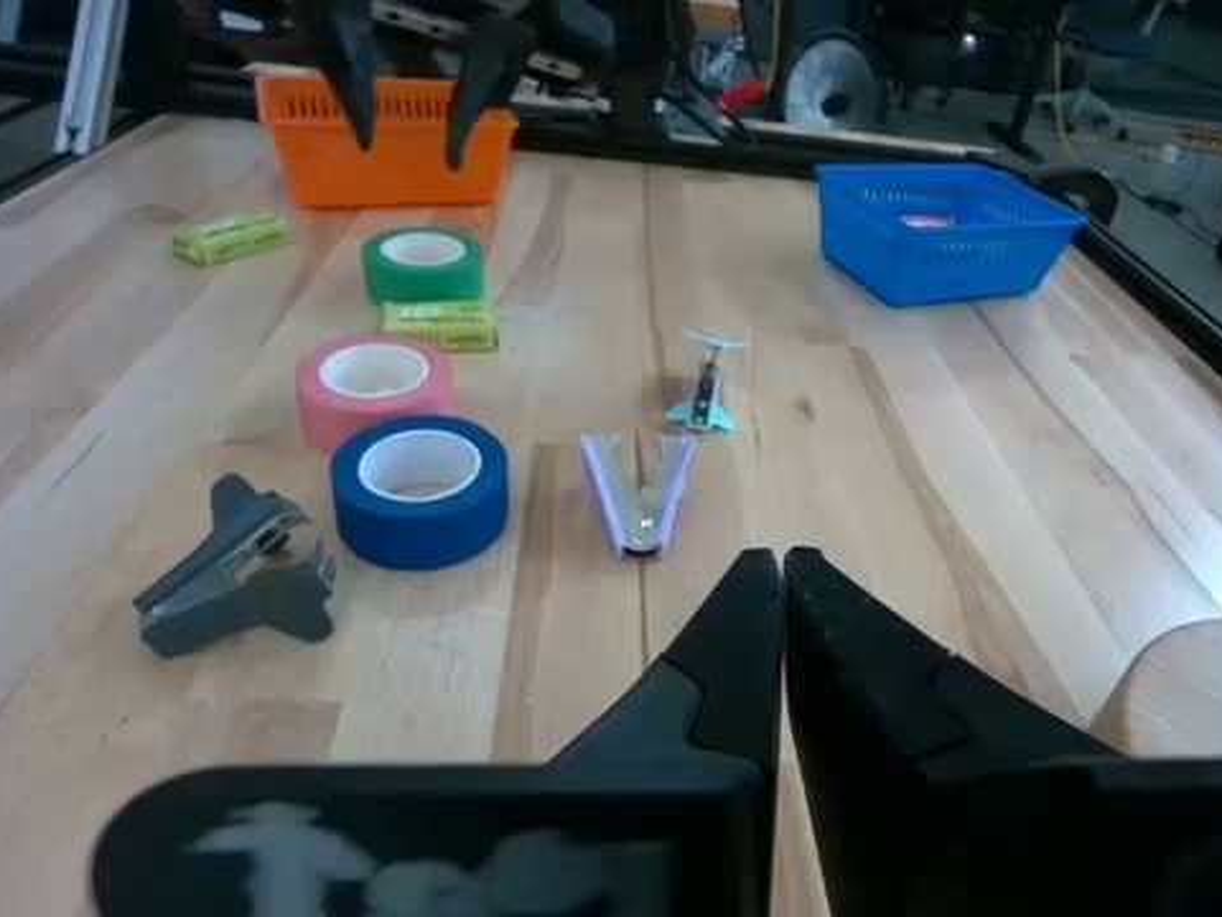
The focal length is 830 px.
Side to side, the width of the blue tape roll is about 56 millimeters.
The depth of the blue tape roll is 297 millimeters.
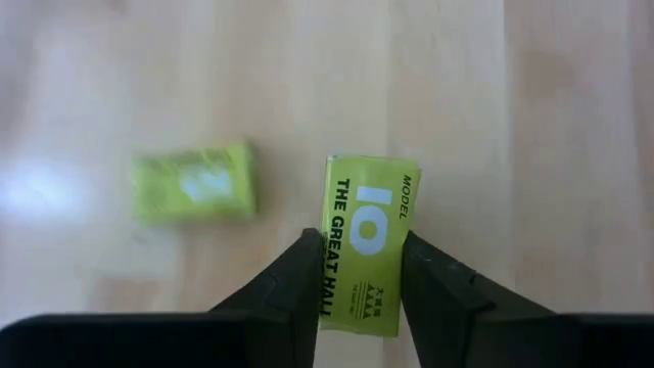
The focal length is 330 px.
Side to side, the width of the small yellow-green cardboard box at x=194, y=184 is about 26 millimeters.
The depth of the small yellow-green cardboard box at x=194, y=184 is 131 millimeters.
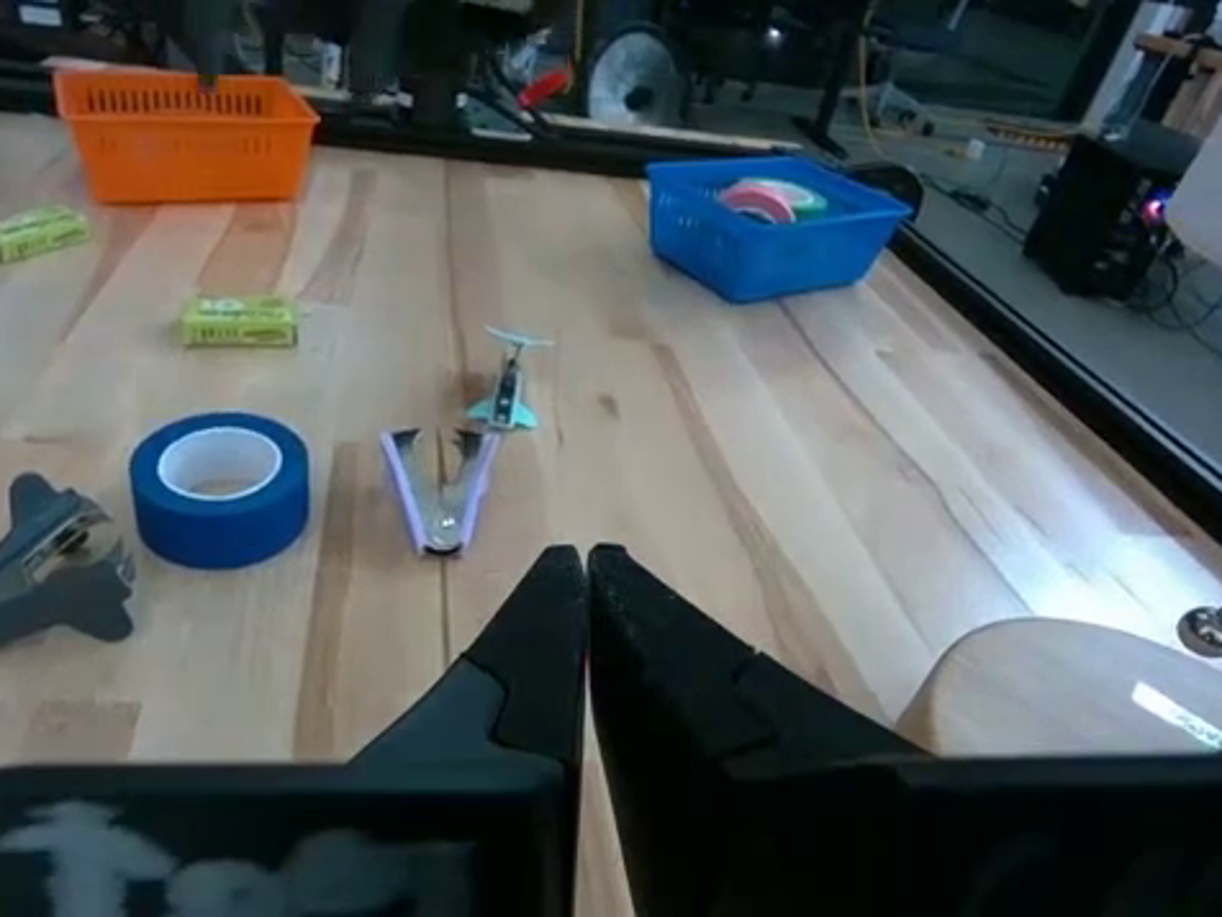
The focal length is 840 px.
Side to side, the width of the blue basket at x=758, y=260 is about 161 millimeters.
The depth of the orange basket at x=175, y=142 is 513 millimeters.
